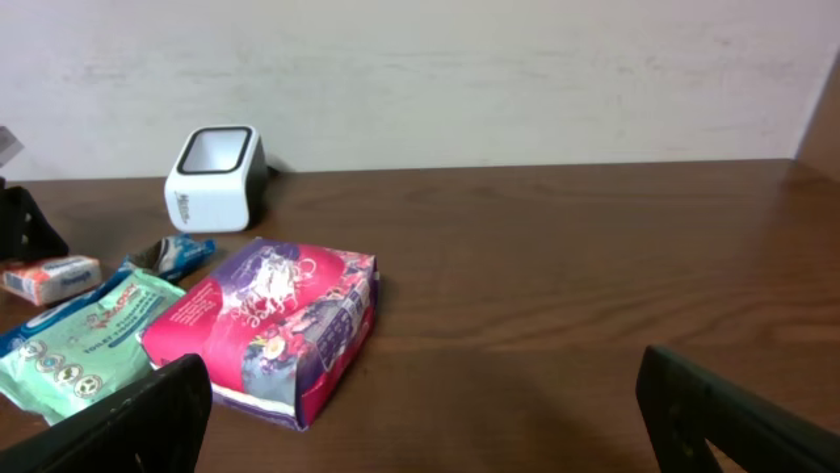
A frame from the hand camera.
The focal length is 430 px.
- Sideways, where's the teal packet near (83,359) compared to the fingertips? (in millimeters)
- 218 mm left
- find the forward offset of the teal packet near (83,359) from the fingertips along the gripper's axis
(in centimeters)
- 14.3 cm
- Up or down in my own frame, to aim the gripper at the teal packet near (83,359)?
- down
